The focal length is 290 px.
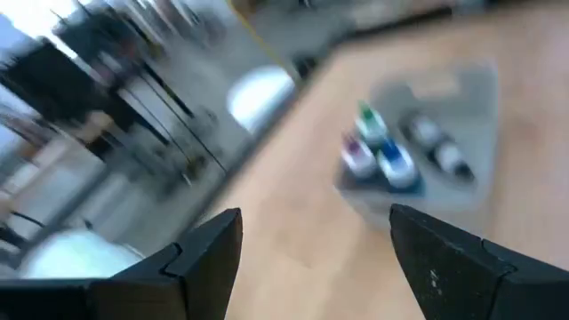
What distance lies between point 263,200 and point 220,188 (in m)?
0.117

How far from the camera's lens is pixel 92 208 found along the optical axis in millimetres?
2714

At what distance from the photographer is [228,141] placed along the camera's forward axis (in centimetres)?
267.2

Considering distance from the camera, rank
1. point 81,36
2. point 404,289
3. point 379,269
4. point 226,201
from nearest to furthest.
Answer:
1. point 404,289
2. point 379,269
3. point 226,201
4. point 81,36

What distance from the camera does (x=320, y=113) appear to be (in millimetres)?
595

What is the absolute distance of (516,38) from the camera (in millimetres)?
446

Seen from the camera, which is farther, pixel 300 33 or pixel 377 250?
pixel 300 33

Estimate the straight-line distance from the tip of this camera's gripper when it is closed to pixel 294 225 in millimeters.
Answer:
318

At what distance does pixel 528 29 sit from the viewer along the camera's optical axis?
1.467 feet

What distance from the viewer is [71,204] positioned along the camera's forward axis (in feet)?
7.126

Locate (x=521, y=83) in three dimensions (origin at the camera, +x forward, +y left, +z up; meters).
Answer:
(0.384, -0.316, 0.108)

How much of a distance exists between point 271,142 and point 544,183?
0.441 meters

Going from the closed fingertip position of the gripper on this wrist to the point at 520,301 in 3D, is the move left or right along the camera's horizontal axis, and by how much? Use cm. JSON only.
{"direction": "right", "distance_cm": 3.3}

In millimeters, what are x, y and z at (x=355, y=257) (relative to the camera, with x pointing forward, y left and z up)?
(336, -80, -110)

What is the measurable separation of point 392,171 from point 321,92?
42.3cm

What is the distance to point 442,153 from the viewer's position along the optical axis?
1.099 feet

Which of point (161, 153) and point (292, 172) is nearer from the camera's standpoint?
point (292, 172)

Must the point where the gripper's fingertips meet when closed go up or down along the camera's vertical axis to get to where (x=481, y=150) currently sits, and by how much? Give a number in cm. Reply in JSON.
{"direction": "up", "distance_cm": 3.4}

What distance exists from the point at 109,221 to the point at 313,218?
292.1 centimetres

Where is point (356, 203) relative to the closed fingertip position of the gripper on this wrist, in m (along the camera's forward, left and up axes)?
(0.212, -0.067, -0.026)

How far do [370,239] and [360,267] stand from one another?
0.115 ft

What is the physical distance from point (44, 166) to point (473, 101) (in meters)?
2.734

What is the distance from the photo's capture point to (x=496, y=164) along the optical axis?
1.064ft

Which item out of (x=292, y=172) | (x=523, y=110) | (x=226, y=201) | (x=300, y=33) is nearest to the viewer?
(x=523, y=110)

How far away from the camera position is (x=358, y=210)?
1.123 ft

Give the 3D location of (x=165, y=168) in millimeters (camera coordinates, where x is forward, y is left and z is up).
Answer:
(2855, 1200, -53)

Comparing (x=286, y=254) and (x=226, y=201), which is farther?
(x=226, y=201)
